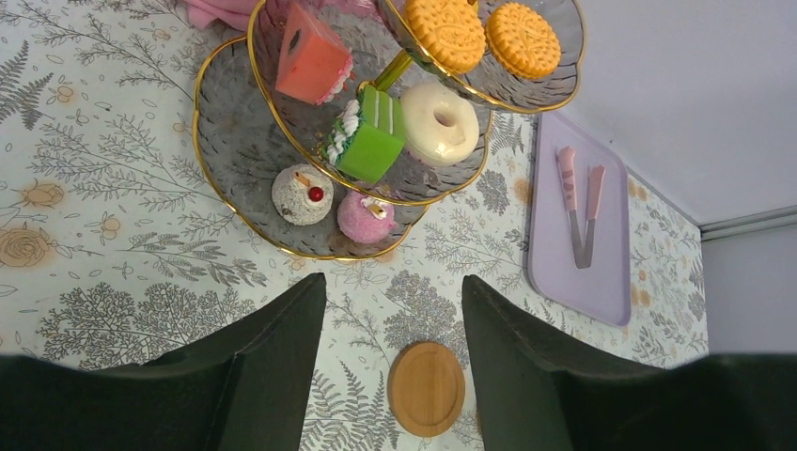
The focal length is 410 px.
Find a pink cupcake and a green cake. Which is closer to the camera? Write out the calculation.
Pink cupcake: pixel (367, 223), depth ≈ 37.3 cm
Green cake: pixel (367, 136), depth ≈ 25.0 cm
Comparison: 25.0 < 37.3
Answer: green cake
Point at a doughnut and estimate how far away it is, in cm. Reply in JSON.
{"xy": [441, 122], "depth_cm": 30.8}
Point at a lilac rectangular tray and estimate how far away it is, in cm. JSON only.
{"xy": [590, 288], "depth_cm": 58.5}
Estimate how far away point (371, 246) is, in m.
0.395
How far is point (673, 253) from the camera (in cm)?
74.8
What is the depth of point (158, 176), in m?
0.325
